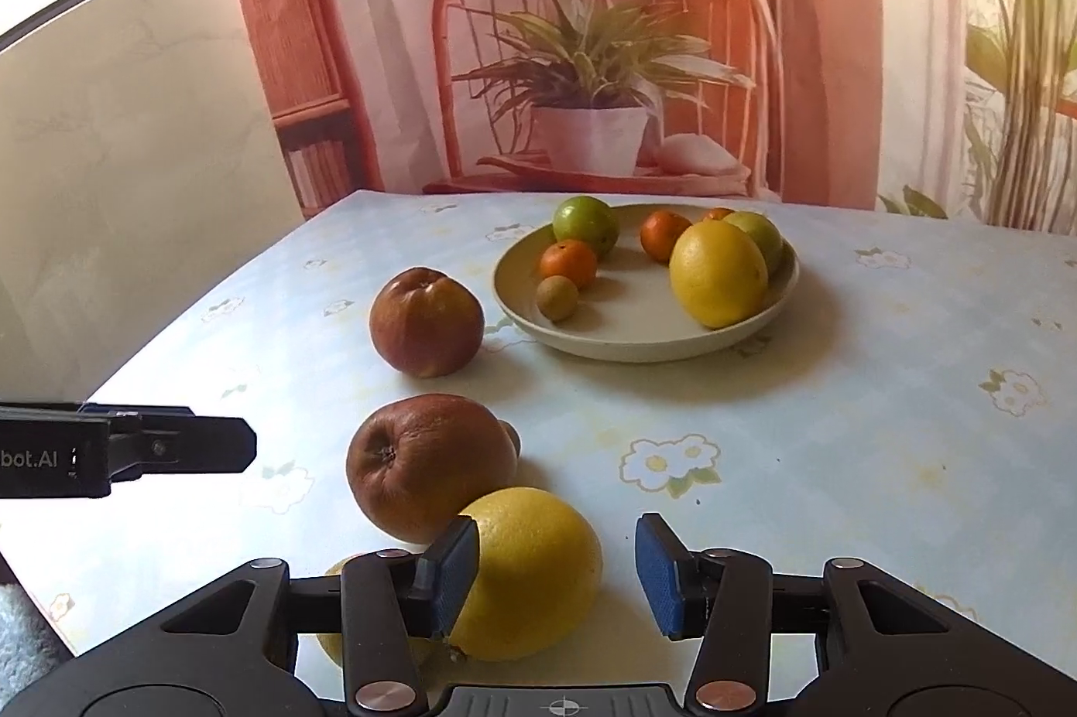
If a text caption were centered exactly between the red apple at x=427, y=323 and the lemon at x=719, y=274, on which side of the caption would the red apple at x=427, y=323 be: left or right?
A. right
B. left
B
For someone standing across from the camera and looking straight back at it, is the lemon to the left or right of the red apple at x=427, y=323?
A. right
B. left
B
